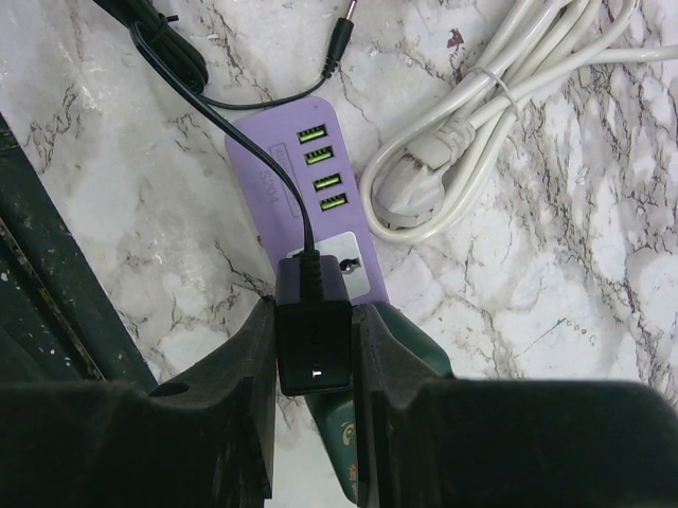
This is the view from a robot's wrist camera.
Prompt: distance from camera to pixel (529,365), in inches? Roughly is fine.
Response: 11 in

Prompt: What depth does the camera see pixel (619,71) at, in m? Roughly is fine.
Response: 0.23 m

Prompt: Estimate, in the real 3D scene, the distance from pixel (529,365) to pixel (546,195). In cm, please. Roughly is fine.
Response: 12 cm

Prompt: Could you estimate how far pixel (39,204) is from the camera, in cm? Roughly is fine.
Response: 19 cm

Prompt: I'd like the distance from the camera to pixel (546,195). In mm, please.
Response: 249 mm

